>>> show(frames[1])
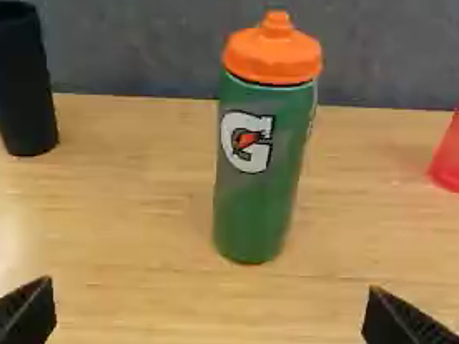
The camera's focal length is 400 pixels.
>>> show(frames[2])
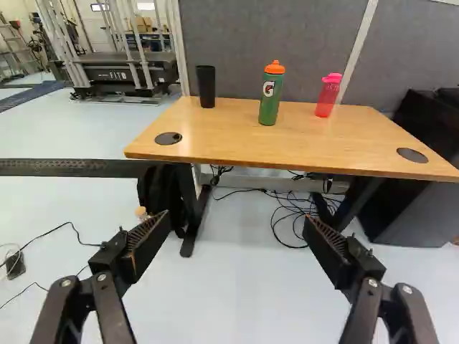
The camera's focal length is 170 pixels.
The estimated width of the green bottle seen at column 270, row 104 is 6.9 cm.
